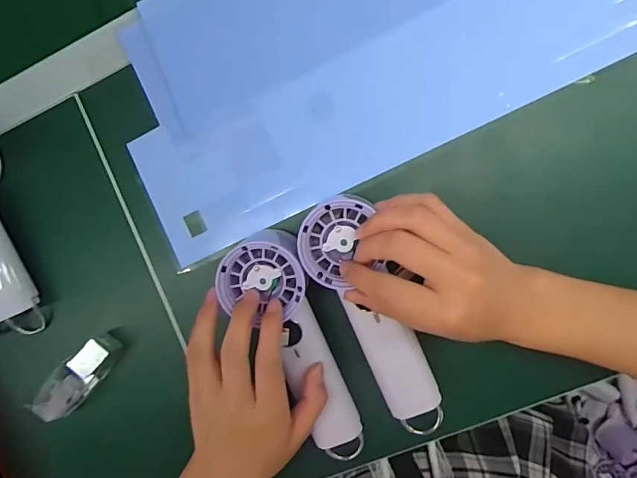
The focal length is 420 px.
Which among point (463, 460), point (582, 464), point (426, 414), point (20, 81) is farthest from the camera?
point (582, 464)

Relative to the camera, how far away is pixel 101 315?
0.446 meters

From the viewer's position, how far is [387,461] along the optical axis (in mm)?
409

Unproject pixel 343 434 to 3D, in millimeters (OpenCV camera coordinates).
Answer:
(20, 155, 334)

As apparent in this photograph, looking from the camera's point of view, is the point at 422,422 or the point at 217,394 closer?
the point at 217,394

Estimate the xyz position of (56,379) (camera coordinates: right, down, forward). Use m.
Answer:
(-0.229, 0.123, 0.367)

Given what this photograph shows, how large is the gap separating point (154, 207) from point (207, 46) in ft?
0.485

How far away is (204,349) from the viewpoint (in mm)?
292

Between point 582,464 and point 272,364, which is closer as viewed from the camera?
point 272,364

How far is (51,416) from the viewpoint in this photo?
360mm

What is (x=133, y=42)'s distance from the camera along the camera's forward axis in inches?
14.39

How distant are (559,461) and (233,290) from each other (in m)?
0.399

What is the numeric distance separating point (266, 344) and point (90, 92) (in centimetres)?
28.3

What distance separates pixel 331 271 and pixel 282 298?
41mm

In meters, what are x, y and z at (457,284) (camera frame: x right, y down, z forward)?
(0.083, 0.027, 0.252)

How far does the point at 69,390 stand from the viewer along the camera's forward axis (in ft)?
1.253

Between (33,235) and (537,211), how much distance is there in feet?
2.137

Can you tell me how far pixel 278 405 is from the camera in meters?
0.295

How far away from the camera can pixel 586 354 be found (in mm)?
286

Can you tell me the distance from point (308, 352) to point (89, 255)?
10.50 inches

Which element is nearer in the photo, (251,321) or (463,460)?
(251,321)

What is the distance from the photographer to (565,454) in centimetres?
46.3

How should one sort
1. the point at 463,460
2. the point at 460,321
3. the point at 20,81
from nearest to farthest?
the point at 460,321 < the point at 20,81 < the point at 463,460
